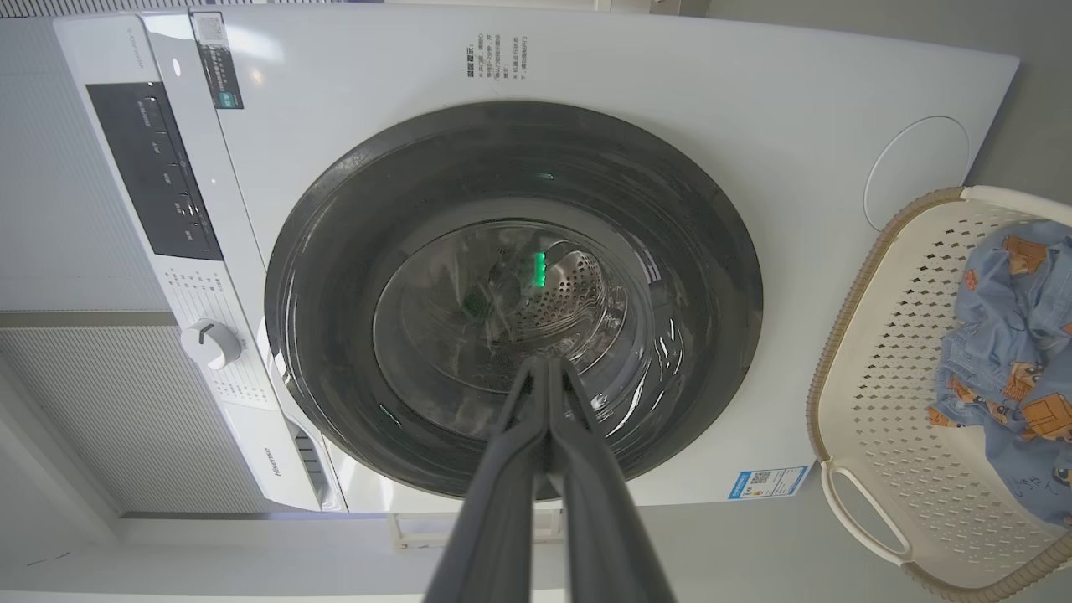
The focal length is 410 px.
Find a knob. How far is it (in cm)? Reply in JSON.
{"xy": [212, 343], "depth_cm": 39.7}
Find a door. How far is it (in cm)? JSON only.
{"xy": [511, 298], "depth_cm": 45.1}
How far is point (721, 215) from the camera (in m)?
0.316
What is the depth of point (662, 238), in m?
0.334
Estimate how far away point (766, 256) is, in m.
0.389
